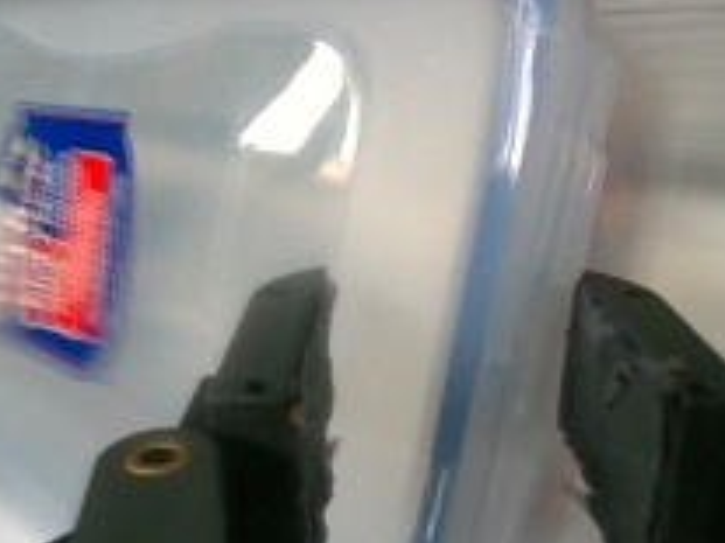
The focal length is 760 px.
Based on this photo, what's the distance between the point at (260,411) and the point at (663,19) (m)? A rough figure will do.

It comes to 0.21 m.

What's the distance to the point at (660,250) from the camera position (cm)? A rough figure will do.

That's 18 cm.

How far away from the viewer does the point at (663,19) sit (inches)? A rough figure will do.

Roughly 9 in.

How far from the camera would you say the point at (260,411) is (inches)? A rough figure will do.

Estimated at 3 in.

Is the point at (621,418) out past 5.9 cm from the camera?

yep

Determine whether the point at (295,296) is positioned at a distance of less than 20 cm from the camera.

yep

